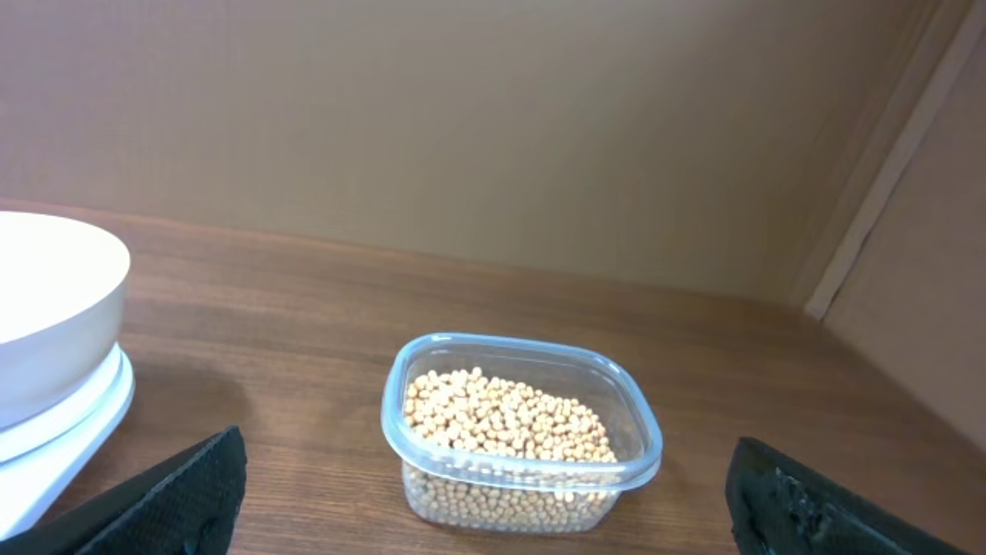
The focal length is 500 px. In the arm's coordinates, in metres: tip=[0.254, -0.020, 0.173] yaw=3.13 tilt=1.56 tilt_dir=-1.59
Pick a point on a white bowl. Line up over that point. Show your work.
White bowl: pixel (63, 256)
Going straight down, the gripper lands: below the picture
Gap right in the picture ~ -0.263 m
Gap up in the picture ~ 0.226 m
Picture right, in the arm's axes = (cos(yaw), sin(yaw)) = (cos(3.13), sin(3.13)) = (-1.000, 0.012)
Picture up, in the arm's axes = (-sin(yaw), cos(yaw)) = (-0.012, -1.000)
Move = gap right * picture right + gap up * picture up = -0.263 * (-1.000, 0.012) + 0.226 * (-0.012, -1.000) = (0.260, -0.229) m
Goal = tip + move = (0.254, -0.020) + (0.260, -0.229) = (0.514, -0.249) m
Distance to move = sqrt(0.260**2 + (-0.229)**2) = 0.346 m
Lined up already (within 0.02 m)? 0.346 >= 0.02, so no
